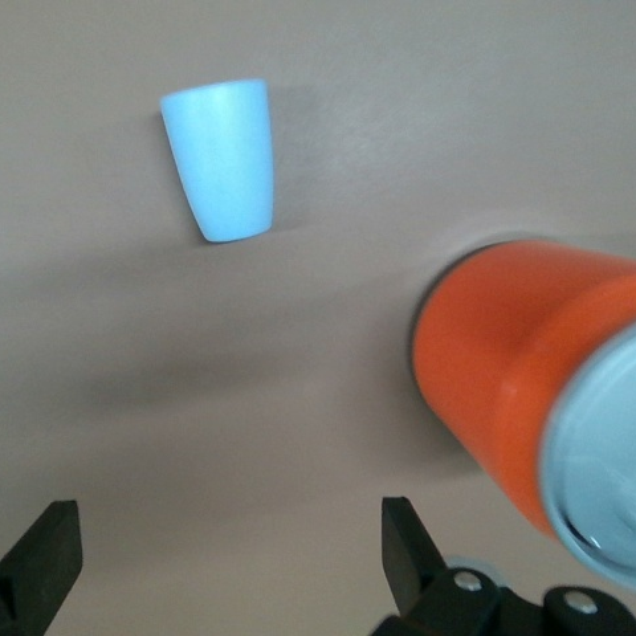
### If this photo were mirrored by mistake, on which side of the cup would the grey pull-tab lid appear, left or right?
left

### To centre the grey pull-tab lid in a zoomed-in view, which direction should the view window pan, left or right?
right

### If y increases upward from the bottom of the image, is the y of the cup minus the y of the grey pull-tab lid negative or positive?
positive

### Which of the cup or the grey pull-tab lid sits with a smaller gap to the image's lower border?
the grey pull-tab lid

